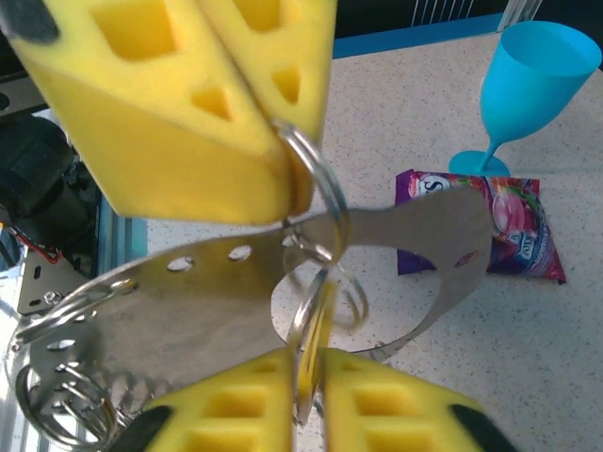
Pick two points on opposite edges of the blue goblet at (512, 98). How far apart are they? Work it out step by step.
Physical span ≈ 7.3 cm
Endpoints: (485, 76), (545, 125)
Span in pixels = √((545 - 485)² + (125 - 76)²) = 77 px
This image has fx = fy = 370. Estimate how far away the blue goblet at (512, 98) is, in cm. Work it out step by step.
Depth = focal length · physical span / span in pixels = 370 · 7.3 / 77 = 35.1 cm
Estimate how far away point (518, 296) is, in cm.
37.0
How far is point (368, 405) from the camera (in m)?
0.07
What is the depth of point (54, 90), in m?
0.05
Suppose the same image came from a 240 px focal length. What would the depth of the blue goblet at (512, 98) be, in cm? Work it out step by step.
Depth = focal length · physical span / span in pixels = 240 · 7.3 / 77 = 22.8 cm
